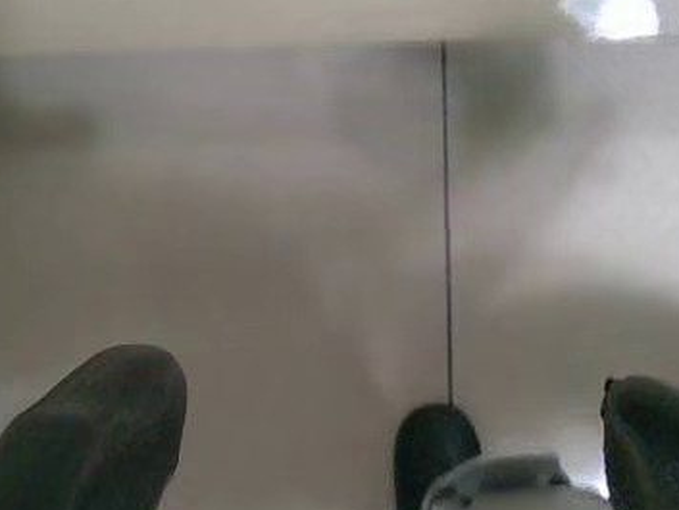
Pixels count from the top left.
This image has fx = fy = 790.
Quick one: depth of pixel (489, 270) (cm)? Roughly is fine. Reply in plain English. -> The distance between the lens and pixel (489, 270) is 63 centimeters.
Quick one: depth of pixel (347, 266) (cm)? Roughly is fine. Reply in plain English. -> The distance between the lens and pixel (347, 266) is 63 centimeters.
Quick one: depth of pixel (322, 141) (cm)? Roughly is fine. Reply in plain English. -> The distance between the lens and pixel (322, 141) is 64 centimeters.
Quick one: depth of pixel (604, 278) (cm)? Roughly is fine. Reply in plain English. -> The distance between the lens and pixel (604, 278) is 62 centimeters.
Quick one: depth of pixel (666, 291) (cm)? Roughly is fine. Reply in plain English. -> The distance between the lens and pixel (666, 291) is 62 centimeters.
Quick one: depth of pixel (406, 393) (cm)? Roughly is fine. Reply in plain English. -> The distance between the lens and pixel (406, 393) is 62 centimeters.
